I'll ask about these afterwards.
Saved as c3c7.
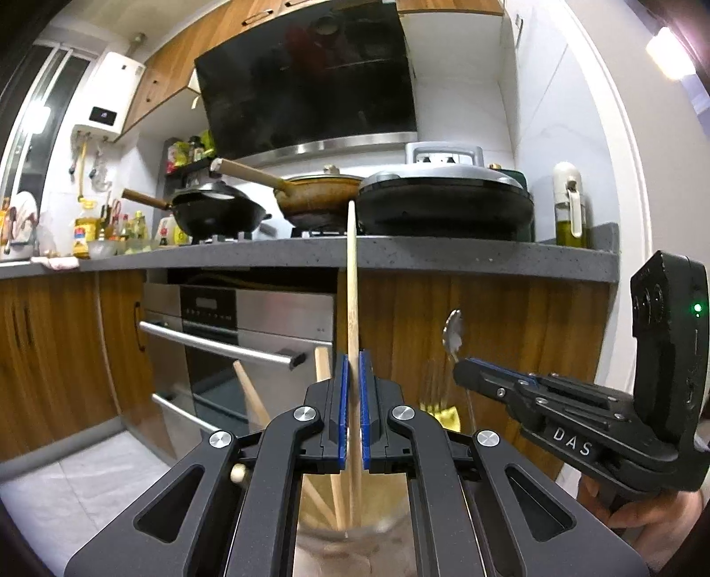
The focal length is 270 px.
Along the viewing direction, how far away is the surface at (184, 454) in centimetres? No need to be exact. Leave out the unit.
63
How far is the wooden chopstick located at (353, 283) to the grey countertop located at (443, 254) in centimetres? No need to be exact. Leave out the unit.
22
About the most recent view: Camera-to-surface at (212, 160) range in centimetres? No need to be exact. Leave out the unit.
106
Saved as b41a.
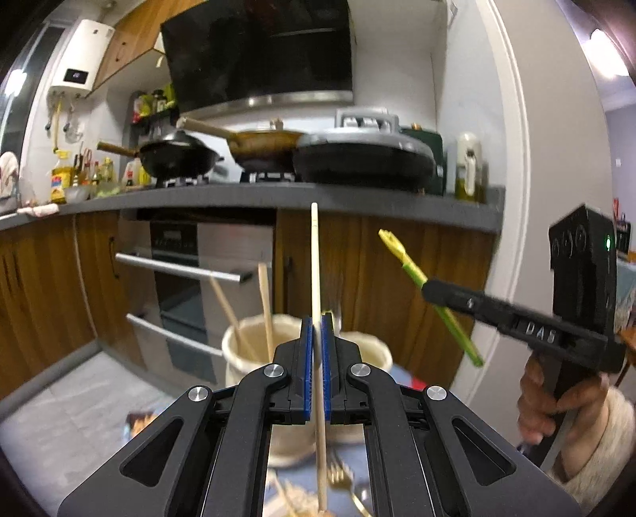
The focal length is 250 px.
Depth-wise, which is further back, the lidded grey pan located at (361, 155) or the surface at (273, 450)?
lidded grey pan located at (361, 155)
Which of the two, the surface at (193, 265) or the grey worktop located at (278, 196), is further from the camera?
surface at (193, 265)
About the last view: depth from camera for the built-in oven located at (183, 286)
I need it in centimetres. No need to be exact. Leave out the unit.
57
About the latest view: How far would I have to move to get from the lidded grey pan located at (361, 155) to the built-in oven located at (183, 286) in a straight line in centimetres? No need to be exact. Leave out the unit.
53
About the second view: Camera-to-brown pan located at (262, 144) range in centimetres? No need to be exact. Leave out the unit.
62
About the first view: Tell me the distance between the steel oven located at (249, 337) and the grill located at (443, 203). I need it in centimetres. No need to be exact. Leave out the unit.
40
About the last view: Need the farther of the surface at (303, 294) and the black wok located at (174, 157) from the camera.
black wok located at (174, 157)
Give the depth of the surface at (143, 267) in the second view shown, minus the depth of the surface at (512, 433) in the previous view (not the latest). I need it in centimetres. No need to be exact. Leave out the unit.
25
